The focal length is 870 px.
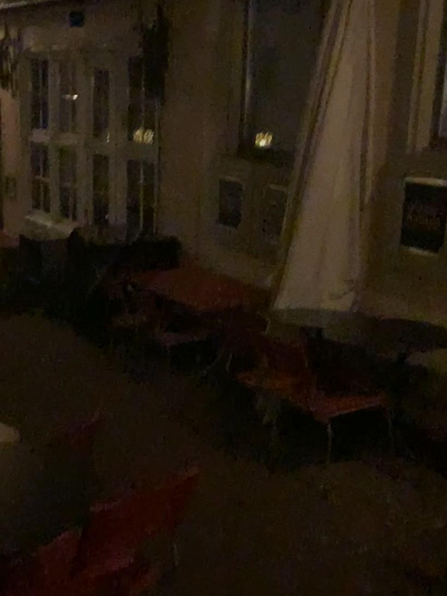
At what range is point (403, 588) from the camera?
3.32m

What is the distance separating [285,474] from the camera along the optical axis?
4477 millimetres

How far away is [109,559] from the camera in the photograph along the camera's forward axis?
1.94 metres

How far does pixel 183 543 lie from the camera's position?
374cm

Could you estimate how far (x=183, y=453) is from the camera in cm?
470

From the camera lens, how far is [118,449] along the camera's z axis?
4.72m

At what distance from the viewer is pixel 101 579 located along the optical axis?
191 cm

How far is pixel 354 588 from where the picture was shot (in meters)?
3.33

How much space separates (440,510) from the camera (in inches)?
157
